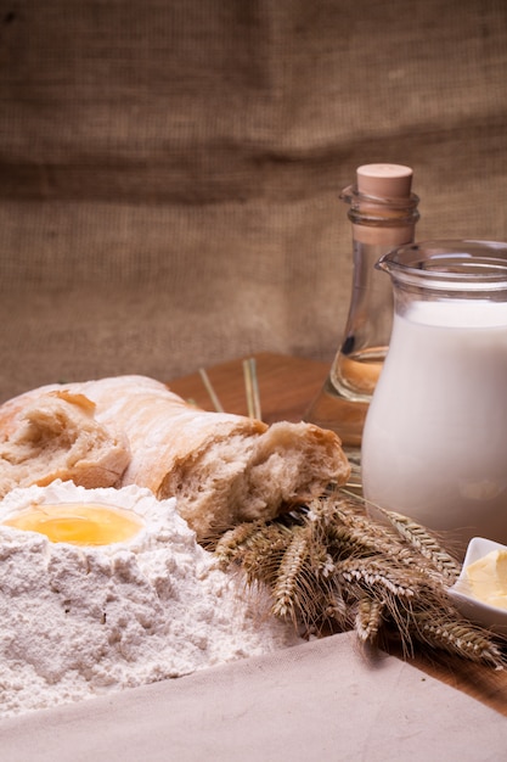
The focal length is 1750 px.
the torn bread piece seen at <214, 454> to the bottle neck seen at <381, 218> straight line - 16.4 cm.
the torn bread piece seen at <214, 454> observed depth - 90.0 cm.
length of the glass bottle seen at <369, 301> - 18.1 cm.
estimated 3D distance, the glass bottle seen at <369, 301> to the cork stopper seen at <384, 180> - 7.5 cm.
